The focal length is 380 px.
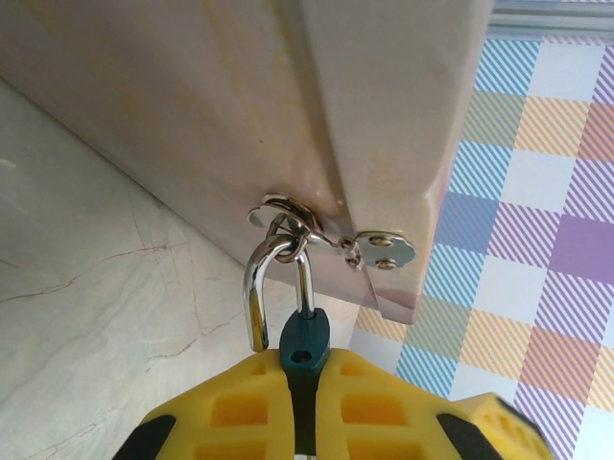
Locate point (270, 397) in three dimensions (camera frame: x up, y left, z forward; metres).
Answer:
(-0.031, 0.006, 0.069)

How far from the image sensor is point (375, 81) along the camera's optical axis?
4.1 cm

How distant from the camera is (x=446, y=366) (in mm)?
598

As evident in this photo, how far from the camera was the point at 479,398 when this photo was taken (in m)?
0.155

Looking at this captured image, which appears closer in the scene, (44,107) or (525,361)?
(44,107)

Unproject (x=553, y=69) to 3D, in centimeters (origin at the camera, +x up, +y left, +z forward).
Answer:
(25.5, -39.7, 58.8)

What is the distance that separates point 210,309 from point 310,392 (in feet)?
0.348

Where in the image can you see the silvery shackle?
(264,278)

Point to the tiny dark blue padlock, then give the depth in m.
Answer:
(305, 336), 0.089 m

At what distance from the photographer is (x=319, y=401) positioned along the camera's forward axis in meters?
0.067

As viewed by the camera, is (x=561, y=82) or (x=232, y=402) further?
(x=561, y=82)

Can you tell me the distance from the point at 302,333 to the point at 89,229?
0.066 metres

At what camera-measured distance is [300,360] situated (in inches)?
3.29

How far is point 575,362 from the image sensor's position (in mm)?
543

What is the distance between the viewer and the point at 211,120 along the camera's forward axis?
0.203ft

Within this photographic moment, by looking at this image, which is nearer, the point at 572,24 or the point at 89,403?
the point at 89,403

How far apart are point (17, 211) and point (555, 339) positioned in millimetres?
666

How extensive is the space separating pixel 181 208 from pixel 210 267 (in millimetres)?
48

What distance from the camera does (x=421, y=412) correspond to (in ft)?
0.207
